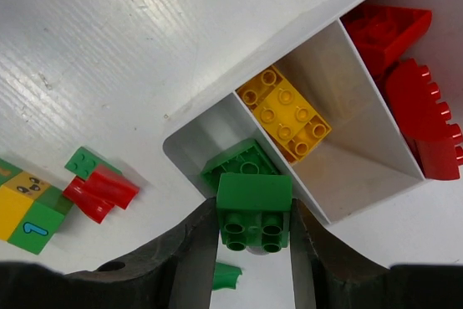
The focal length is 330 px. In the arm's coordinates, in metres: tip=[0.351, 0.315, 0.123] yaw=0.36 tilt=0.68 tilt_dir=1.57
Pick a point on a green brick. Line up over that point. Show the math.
Green brick: pixel (254, 205)
Going straight down, the gripper lands at: (254, 206)
Offset right in the image ≈ -0.003 m
Offset up in the image ≈ 0.006 m
Image right, in the arm's axes = (cos(yaw), sin(yaw)) = (cos(0.36), sin(0.36)) = (0.936, 0.352)
Image up, in the arm's axes = (-sin(yaw), cos(yaw)) = (-0.352, 0.936)
Move = offset right · image right + offset up · image up = -0.003 · (0.936, 0.352) + 0.006 · (-0.352, 0.936) = (-0.005, 0.005) m
New position = tip + move = (0.351, 0.315) + (-0.005, 0.005) = (0.346, 0.320) m
Length of the move = √((-0.005)² + 0.005²) = 0.007 m
Lined up to begin with (within 0.02 m)? 0.007 < 0.02, so yes
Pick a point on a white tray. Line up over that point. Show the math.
White tray: pixel (190, 136)
Going straight down, the gripper lands at: (254, 206)
Offset right in the image ≈ -0.022 m
Offset up in the image ≈ 0.018 m
Image right, in the arm's axes = (cos(yaw), sin(yaw)) = (cos(0.36), sin(0.36)) = (0.936, 0.352)
Image up, in the arm's axes = (-sin(yaw), cos(yaw)) = (-0.352, 0.936)
Move = offset right · image right + offset up · image up = -0.022 · (0.936, 0.352) + 0.018 · (-0.352, 0.936) = (-0.027, 0.009) m
New position = tip + move = (0.351, 0.315) + (-0.027, 0.009) = (0.324, 0.324) m
Length of the move = √((-0.027)² + 0.009²) = 0.028 m
Lined up to begin with (within 0.02 m)? 0.028 ≥ 0.02, so no
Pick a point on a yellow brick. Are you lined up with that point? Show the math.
Yellow brick: pixel (283, 113)
Going straight down, the gripper lands at: (254, 206)
Offset right in the image ≈ 0.034 m
Offset up in the image ≈ 0.036 m
Image right, in the arm's axes = (cos(yaw), sin(yaw)) = (cos(0.36), sin(0.36)) = (0.936, 0.352)
Image up, in the arm's axes = (-sin(yaw), cos(yaw)) = (-0.352, 0.936)
Move = offset right · image right + offset up · image up = 0.034 · (0.936, 0.352) + 0.036 · (-0.352, 0.936) = (0.019, 0.046) m
New position = tip + move = (0.351, 0.315) + (0.019, 0.046) = (0.370, 0.361) m
Length of the move = √(0.019² + 0.046²) = 0.050 m
Lined up (within 0.02 m)? 0.050 ≥ 0.02, so no
